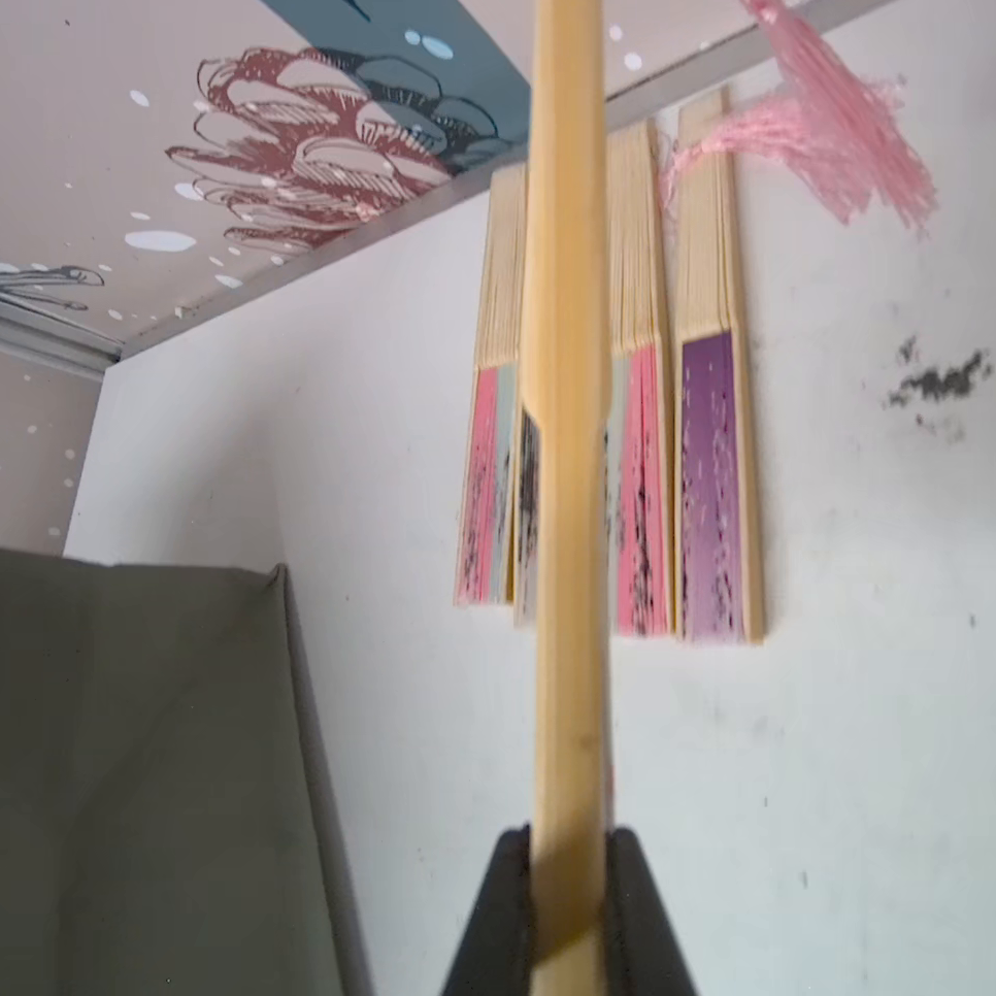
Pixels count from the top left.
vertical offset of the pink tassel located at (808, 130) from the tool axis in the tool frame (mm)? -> 78 millimeters up
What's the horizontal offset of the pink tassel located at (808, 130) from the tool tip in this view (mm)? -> 84 millimeters to the right
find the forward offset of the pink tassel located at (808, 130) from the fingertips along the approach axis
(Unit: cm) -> 21.0 centimeters
